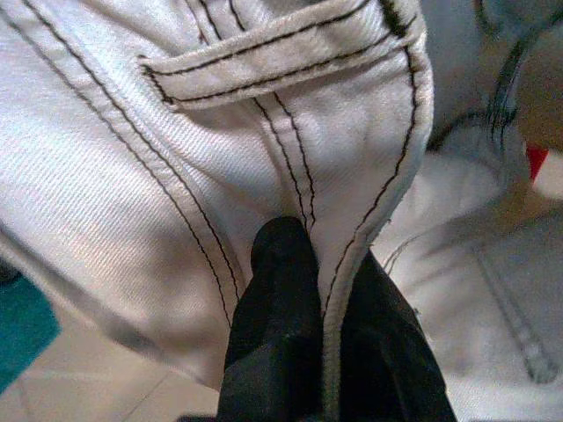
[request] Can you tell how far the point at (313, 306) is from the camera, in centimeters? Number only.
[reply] 6.0
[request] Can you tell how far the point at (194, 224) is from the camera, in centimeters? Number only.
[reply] 9.0
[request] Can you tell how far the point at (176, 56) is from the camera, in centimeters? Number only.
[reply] 6.8
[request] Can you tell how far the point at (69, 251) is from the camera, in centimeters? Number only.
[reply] 8.3
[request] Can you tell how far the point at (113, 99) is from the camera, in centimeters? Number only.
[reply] 7.1
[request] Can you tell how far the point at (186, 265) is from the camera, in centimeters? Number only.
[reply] 9.6
